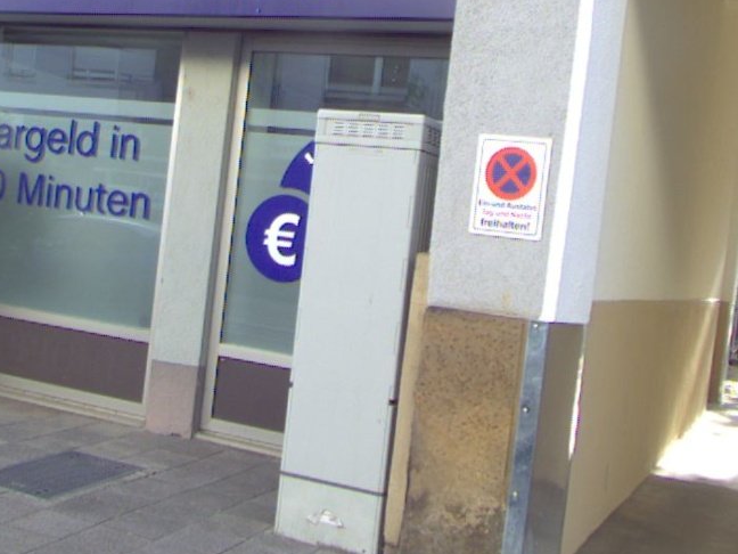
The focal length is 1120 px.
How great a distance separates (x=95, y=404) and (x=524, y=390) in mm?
3431

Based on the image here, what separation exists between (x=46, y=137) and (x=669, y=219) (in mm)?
4159

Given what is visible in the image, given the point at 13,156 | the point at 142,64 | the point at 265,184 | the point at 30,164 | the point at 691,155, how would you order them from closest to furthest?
the point at 265,184 → the point at 30,164 → the point at 13,156 → the point at 691,155 → the point at 142,64

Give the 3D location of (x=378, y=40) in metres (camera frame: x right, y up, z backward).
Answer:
(0.04, 1.29, -6.43)

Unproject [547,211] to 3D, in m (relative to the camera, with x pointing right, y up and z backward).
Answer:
(0.71, 0.26, -4.72)

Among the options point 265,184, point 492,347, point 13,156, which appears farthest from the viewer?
point 13,156

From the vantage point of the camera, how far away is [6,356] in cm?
739

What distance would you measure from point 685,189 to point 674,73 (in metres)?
1.45

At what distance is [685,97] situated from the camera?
25.7ft

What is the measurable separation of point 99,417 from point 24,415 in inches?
18.8

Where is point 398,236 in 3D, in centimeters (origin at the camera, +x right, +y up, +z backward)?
(11, 17, -495)

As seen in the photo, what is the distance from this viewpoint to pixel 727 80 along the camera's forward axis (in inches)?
419

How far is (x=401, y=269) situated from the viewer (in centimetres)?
495

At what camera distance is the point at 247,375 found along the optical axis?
6793mm

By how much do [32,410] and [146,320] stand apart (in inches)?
38.1

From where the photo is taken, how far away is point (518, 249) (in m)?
4.72

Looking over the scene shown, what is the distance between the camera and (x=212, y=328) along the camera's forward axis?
22.5 ft

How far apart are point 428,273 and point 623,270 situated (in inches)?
63.2

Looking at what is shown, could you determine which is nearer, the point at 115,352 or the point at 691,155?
the point at 115,352

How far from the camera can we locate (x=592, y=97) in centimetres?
469

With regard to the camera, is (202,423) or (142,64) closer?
(202,423)

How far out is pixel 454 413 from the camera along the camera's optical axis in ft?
15.7

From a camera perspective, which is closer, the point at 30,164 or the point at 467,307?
the point at 467,307
